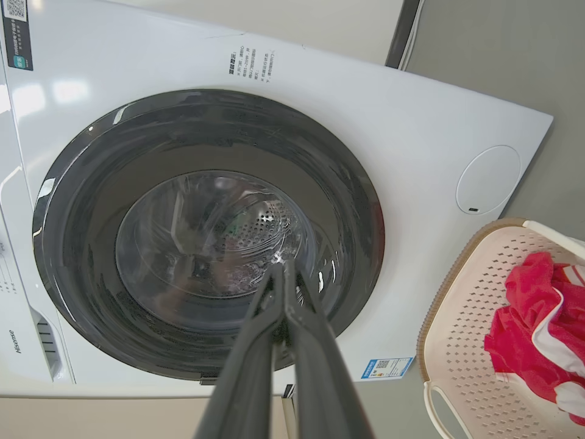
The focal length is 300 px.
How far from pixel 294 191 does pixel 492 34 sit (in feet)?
1.972

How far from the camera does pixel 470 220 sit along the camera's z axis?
0.551 metres

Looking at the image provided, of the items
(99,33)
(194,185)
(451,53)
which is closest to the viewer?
(99,33)

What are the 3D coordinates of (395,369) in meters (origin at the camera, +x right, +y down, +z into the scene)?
(0.254, 0.370, 0.720)

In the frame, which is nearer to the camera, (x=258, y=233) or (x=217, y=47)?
(x=217, y=47)

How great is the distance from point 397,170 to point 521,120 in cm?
21.4

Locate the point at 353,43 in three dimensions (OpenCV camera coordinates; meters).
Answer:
(0.179, -0.520, 0.931)

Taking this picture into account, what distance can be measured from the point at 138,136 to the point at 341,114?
260mm

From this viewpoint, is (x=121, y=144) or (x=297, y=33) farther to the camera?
(x=297, y=33)

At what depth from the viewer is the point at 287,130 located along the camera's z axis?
0.382 meters

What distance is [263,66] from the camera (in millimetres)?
370

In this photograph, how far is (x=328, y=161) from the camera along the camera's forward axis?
0.412m

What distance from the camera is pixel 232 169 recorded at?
406 millimetres

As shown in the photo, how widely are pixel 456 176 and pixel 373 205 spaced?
16.1 centimetres

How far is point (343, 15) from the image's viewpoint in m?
0.896

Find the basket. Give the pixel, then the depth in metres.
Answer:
[464,341], 0.514 metres

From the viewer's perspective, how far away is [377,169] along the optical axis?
46.4cm

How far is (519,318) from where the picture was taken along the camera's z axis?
0.444 metres
